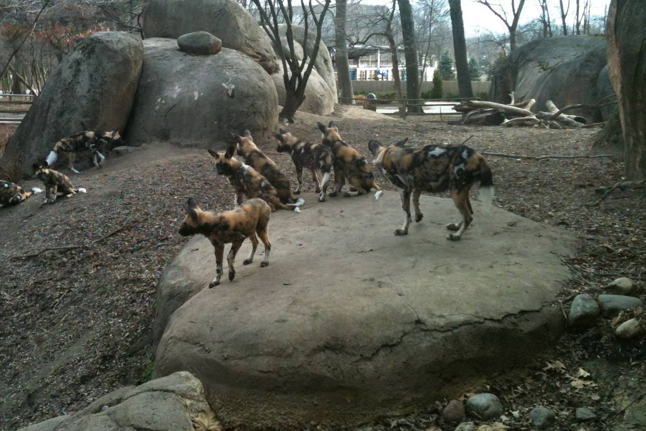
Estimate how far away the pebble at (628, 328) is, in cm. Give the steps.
Endpoints: (615, 337), (640, 324)
True size ≈ 17.2 cm
Size in the image = √((640 - 615)² + (337 - 324)²) = 28 px
Focal length ≈ 820 px
Depth = focal length × true size / size in the image = 820 × 17.2 / 28 = 503.7 cm
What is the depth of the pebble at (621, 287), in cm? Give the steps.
Endpoints: (607, 285), (637, 289)
True size ≈ 22.5 cm
Size in the image = √((637 - 607)² + (289 - 285)²) = 30 px
Depth = focal length × true size / size in the image = 820 × 22.5 / 30 = 615.0 cm
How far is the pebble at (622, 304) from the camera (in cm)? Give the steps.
Endpoints: (598, 304), (642, 304)
True size ≈ 30.4 cm
Size in the image = 642 - 598 = 44 px
Depth = focal length × true size / size in the image = 820 × 30.4 / 44 = 566.5 cm
